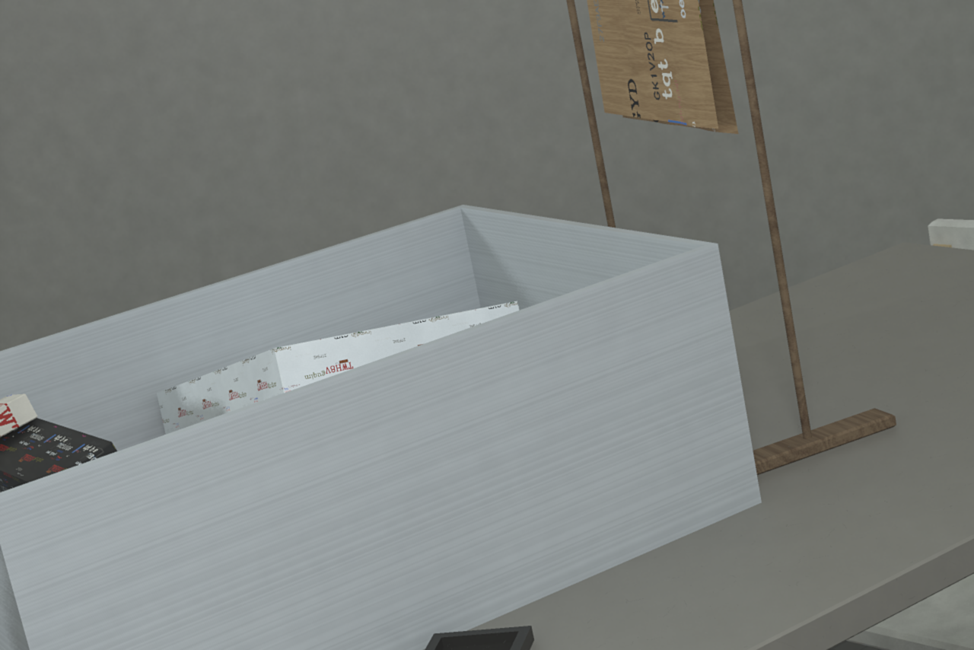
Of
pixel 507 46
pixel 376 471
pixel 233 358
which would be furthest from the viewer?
pixel 507 46

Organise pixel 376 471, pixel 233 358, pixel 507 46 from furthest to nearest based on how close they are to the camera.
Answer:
pixel 507 46 → pixel 233 358 → pixel 376 471

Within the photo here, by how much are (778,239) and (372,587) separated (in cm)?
47.1

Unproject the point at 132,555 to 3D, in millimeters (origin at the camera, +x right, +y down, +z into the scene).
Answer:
(-239, 155, 1326)

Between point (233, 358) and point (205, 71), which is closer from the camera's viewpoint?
point (233, 358)

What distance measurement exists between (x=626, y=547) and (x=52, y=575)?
1.516 ft

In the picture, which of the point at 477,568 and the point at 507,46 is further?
the point at 507,46

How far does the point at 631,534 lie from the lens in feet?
5.048

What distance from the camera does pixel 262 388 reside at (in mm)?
1499

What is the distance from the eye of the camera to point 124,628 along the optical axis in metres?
1.330

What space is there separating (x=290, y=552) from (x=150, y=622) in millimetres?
111

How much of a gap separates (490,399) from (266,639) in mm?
239

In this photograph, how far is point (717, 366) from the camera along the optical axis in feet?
5.121

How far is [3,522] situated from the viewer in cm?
127.8

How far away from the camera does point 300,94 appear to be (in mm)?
4808

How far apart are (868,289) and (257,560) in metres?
0.970

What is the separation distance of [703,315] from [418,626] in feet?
1.090

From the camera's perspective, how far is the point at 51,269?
195.35 inches

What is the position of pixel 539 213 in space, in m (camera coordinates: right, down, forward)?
(0.130, -0.275, 4.858)

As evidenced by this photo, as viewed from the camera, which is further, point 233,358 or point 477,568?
point 233,358

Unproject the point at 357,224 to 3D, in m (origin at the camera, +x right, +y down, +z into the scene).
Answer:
(-0.322, -0.248, 4.889)

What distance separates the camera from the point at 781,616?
4.556 feet

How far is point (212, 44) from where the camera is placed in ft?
15.699
